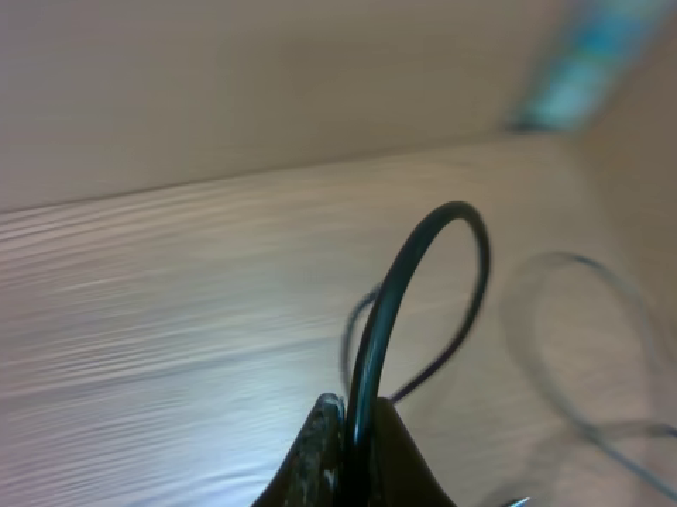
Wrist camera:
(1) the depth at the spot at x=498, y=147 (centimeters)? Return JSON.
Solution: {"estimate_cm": 47.6}
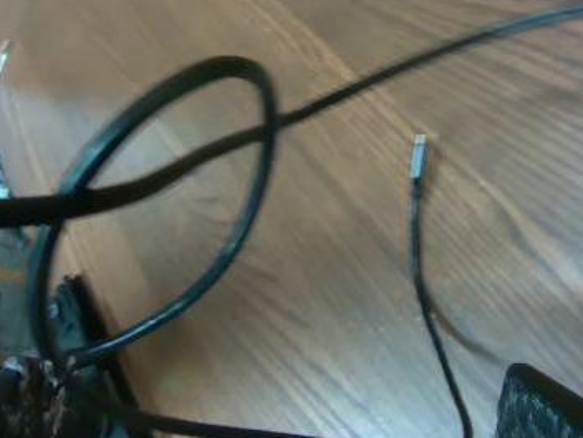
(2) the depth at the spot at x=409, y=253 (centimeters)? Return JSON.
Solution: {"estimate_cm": 36.1}
